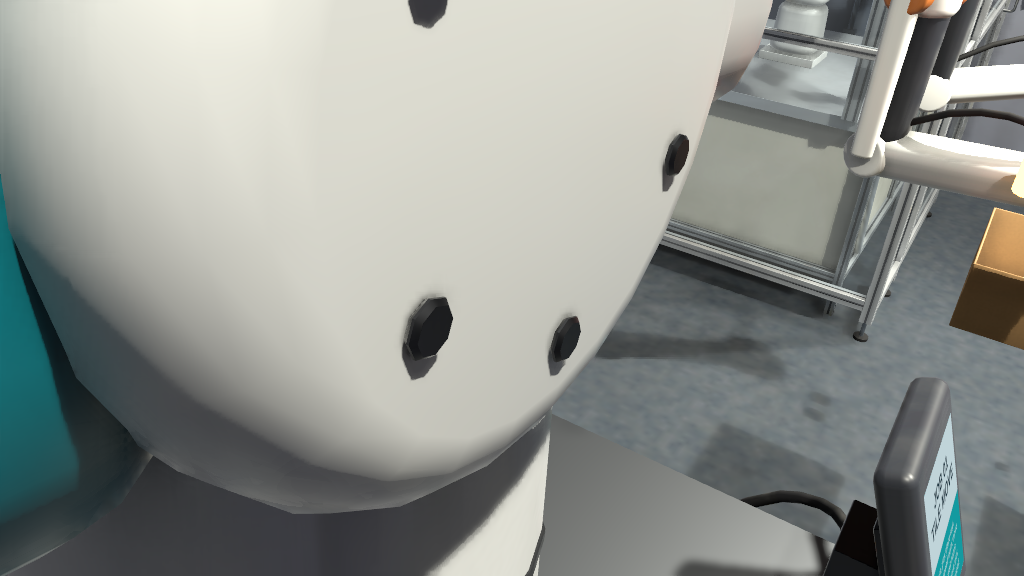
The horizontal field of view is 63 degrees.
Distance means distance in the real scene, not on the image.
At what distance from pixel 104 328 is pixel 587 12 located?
0.059 meters

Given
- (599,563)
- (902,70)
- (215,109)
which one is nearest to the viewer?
(215,109)

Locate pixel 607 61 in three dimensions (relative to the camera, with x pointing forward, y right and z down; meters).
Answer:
(0.100, 0.011, -0.027)

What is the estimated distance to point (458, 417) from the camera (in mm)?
98

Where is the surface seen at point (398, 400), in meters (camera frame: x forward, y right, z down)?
(0.085, -0.012, 0.011)

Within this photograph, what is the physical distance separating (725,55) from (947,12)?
3.967ft

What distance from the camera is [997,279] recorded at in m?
1.480

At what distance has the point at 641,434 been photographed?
2320mm

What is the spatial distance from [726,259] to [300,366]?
2948mm

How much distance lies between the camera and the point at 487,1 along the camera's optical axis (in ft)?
0.247

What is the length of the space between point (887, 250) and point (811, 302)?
16.53 inches

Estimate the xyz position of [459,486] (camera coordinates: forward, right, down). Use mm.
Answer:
(135, -9, 32)

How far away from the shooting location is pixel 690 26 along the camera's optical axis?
0.119 meters

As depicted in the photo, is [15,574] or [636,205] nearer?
[636,205]

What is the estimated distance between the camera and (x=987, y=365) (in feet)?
8.831

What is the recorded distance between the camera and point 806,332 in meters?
2.798

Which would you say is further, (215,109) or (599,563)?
(599,563)

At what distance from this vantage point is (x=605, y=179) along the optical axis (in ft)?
0.366

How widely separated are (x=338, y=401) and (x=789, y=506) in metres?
2.232

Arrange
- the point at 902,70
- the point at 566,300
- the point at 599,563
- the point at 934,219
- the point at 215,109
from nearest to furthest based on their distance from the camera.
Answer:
the point at 215,109, the point at 566,300, the point at 599,563, the point at 902,70, the point at 934,219

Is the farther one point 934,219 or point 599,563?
point 934,219

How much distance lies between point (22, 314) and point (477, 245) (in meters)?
0.042

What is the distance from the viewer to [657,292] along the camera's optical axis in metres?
2.963
